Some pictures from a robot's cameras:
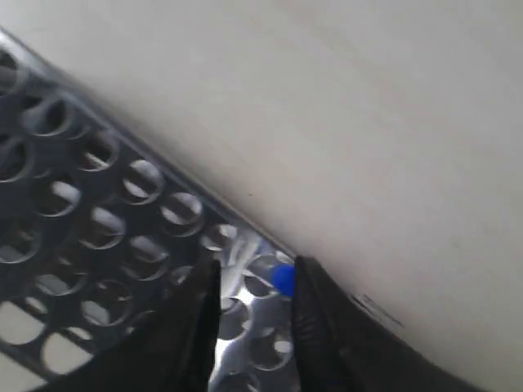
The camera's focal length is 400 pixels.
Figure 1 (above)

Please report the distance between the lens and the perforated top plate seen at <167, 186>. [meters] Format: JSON {"result_m": 0.191}
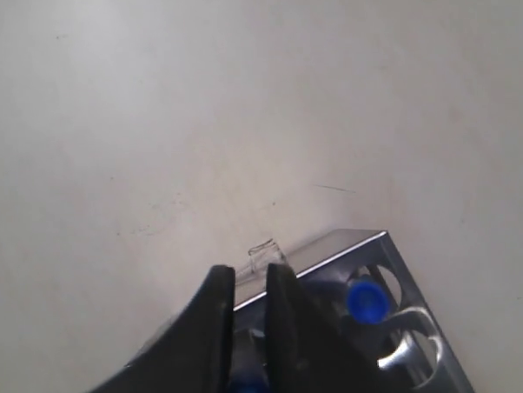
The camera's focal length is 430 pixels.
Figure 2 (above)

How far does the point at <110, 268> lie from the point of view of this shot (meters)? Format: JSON {"result_m": 0.247}
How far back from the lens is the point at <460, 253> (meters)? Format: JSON {"result_m": 0.255}
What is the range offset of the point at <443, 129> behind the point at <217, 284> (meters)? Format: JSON {"result_m": 0.161}
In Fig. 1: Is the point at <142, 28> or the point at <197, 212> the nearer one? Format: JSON {"result": "point at <197, 212>"}
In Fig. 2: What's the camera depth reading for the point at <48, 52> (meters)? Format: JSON {"result_m": 0.262}
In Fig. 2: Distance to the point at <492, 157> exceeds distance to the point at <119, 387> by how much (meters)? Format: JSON {"result_m": 0.198}
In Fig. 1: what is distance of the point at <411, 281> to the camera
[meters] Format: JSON {"result_m": 0.309}
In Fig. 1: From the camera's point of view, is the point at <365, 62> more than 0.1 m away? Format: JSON {"result": true}
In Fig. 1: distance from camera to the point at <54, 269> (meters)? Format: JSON {"result_m": 0.186}
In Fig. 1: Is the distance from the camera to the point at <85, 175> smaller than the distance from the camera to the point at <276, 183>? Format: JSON {"result": true}
